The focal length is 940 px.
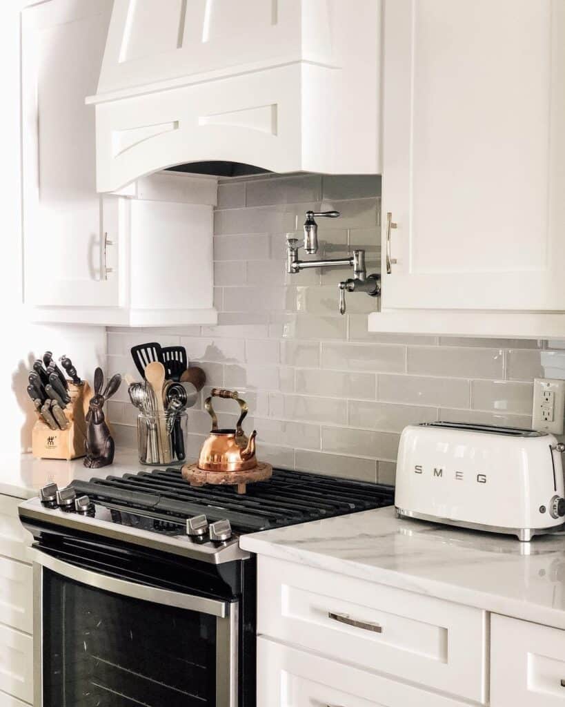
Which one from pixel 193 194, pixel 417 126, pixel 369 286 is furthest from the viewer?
pixel 193 194

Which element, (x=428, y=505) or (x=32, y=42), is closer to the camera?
(x=428, y=505)

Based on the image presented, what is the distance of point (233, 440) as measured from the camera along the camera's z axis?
2.51 m

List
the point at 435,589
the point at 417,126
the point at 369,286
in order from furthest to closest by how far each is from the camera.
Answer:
the point at 369,286 → the point at 417,126 → the point at 435,589

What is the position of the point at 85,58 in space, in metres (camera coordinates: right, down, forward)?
(-0.61, -0.92, 2.95)

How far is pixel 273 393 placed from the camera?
2.87 meters

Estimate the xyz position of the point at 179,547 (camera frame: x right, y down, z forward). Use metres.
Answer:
(-0.22, 0.42, 2.05)

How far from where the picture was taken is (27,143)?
10.3ft

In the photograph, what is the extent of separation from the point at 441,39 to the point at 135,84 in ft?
2.97

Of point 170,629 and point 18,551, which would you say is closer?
point 170,629

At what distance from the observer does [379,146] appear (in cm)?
216

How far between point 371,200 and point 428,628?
123 centimetres

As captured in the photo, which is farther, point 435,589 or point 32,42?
point 32,42

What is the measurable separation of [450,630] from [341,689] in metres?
0.31

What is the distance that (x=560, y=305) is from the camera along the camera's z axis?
183cm

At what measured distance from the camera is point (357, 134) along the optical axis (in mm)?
2164

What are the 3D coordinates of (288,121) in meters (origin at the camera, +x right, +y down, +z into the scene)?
(0.01, -0.53, 2.15)

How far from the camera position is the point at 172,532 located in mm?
2129

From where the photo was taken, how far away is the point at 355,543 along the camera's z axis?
1.98 m

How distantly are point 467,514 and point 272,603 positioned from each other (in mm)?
456

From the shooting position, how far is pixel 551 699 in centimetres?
157

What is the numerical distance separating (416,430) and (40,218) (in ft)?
5.37

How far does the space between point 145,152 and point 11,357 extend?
1.04 metres
